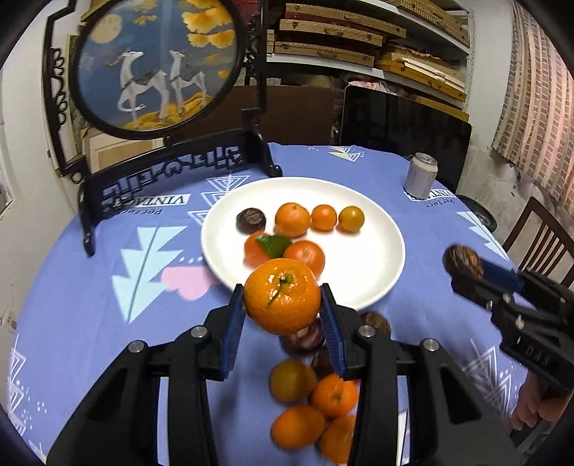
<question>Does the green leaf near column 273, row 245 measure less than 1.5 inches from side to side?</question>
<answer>yep</answer>
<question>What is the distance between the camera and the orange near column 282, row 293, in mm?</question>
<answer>Maybe 101 millimetres.</answer>
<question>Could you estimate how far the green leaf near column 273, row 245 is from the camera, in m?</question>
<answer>0.224 metres.</answer>
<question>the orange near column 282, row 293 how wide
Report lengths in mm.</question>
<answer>Approximately 38 millimetres.</answer>
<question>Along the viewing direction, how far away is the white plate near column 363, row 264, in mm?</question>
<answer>Estimated at 262 millimetres.</answer>
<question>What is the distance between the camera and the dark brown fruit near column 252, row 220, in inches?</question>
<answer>Estimated at 11.1 inches.</answer>
